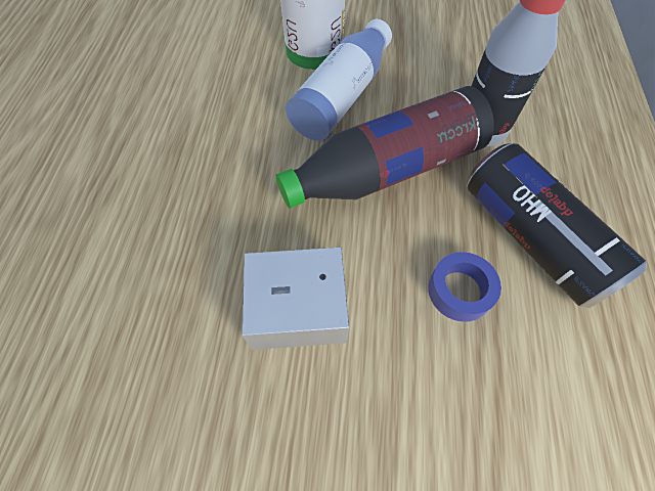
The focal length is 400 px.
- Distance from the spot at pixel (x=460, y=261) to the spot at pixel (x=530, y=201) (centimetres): 6.8cm
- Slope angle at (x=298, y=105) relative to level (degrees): 90°
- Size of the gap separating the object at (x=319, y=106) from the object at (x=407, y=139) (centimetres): 1.9cm
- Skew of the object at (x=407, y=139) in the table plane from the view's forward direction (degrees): 65°
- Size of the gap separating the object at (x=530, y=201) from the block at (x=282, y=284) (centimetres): 12.7cm
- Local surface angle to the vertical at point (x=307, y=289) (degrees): 90°
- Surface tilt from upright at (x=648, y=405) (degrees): 90°
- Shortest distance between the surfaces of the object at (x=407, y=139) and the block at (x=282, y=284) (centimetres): 4.6cm
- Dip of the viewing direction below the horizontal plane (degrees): 62°
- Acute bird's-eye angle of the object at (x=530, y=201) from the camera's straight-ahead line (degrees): 31°
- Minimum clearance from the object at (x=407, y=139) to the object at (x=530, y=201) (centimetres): 1.8cm
